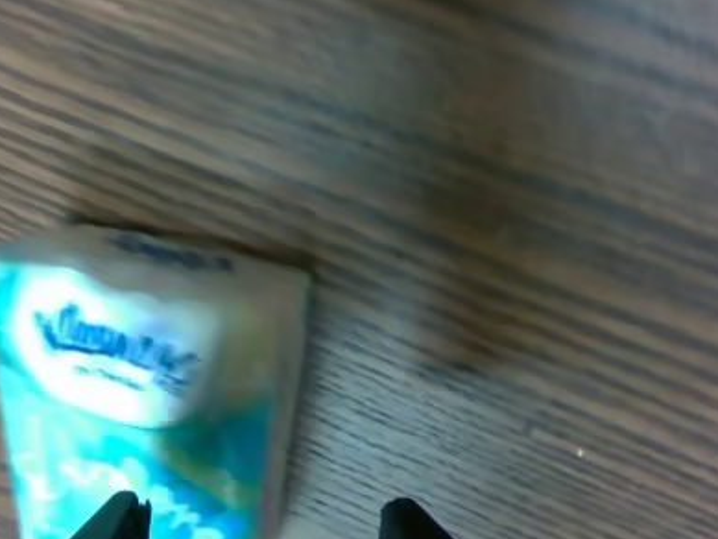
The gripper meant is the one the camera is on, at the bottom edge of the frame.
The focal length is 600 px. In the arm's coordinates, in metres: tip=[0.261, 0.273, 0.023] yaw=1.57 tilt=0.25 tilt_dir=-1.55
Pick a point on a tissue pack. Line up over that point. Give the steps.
Tissue pack: at (148, 421)
Where the gripper would land: (319, 414)
Error right in the picture ≈ -0.024 m
Error up in the picture ≈ 0.012 m
Picture right, in the arm's axes = (cos(yaw), sin(yaw)) = (cos(1.57), sin(1.57)) = (0.001, 1.000)
Picture up, in the arm's axes = (-sin(yaw), cos(yaw)) = (-1.000, 0.001)
Move = error right · picture right + error up · picture up = -0.024 · (0.001, 1.000) + 0.012 · (-1.000, 0.001) = (-0.012, -0.024) m
Goal = tip + move = (0.261, 0.273) + (-0.012, -0.024) = (0.249, 0.249) m
Distance to move = √((-0.012)² + (-0.024)²) = 0.027 m
Lined up already (within 0.02 m)? 0.027 ≥ 0.02, so no
